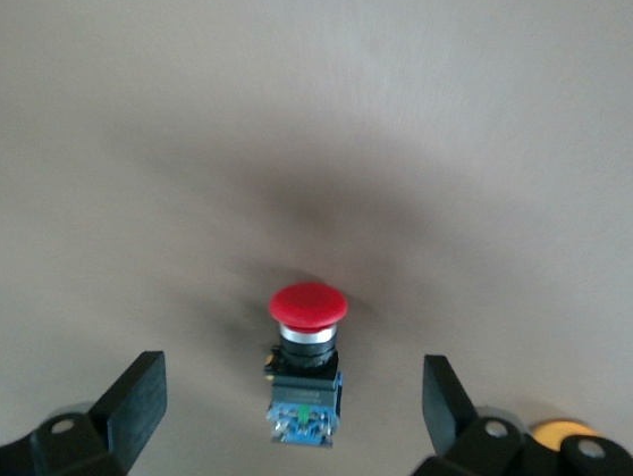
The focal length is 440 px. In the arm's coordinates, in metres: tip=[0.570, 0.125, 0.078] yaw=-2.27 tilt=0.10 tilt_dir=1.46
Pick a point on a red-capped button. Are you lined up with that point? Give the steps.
Red-capped button: at (307, 362)
Where the gripper would land: (311, 314)
Offset right in the picture ≈ -0.003 m
Offset up in the picture ≈ -0.026 m
Picture right, in the arm's axes = (cos(yaw), sin(yaw)) = (cos(-2.27), sin(-2.27)) = (-0.644, -0.765)
Picture up, in the arm's axes = (-sin(yaw), cos(yaw)) = (0.765, -0.644)
Move = offset right * picture right + offset up * picture up = -0.003 * (-0.644, -0.765) + (-0.026) * (0.765, -0.644) = (-0.018, 0.019) m
New position = tip + move = (0.570, 0.125) + (-0.018, 0.019) = (0.552, 0.144) m
Length of the move = sqrt((-0.018)^2 + 0.019^2) = 0.026 m
Lined up (within 0.02 m)? 0.026 >= 0.02, so no
